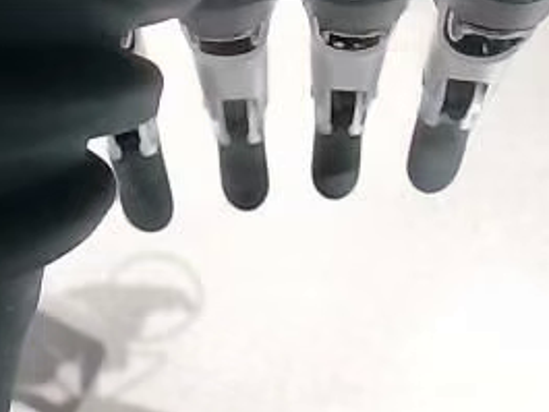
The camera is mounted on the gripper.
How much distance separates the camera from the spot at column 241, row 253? about 72.5 centimetres
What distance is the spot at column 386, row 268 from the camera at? about 67.1 centimetres
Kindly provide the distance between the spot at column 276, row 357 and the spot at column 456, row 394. about 19.2 centimetres
